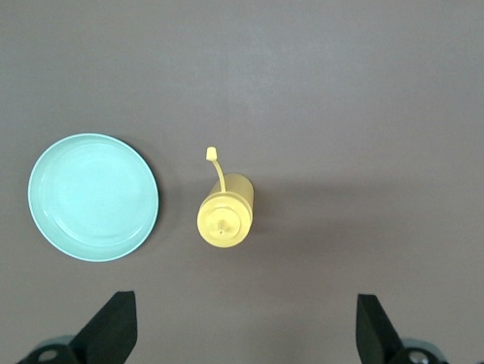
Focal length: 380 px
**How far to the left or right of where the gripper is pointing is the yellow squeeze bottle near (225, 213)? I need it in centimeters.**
left by 4.1 cm

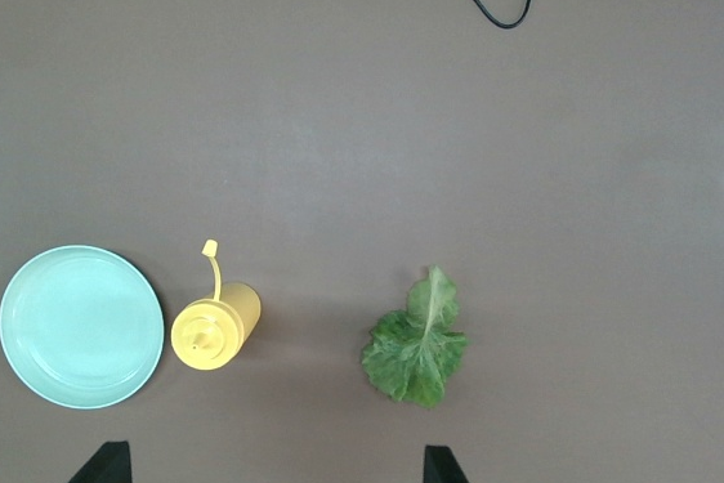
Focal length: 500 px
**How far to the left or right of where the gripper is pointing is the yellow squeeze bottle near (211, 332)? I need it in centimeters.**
left by 7.8 cm

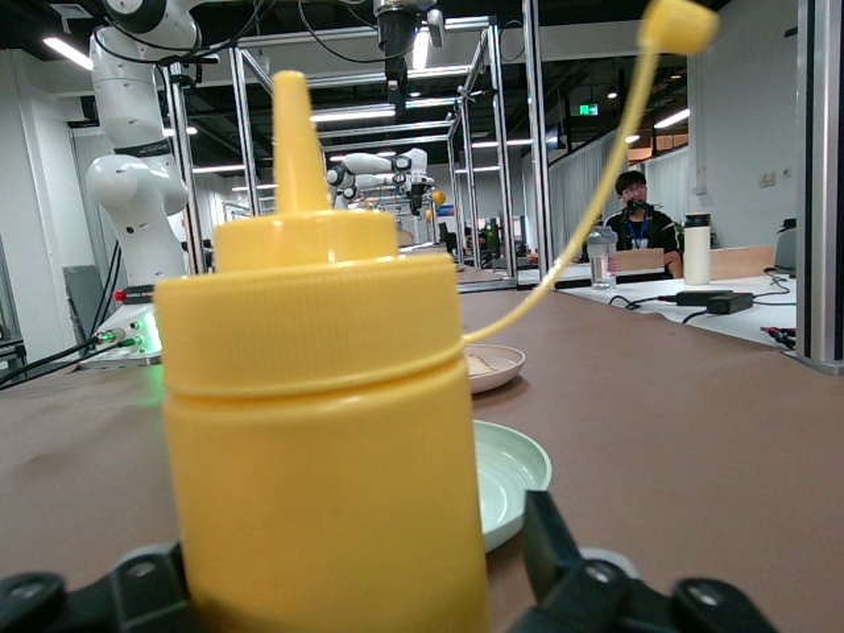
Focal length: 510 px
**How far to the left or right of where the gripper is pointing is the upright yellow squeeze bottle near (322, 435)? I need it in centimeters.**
left by 0.5 cm

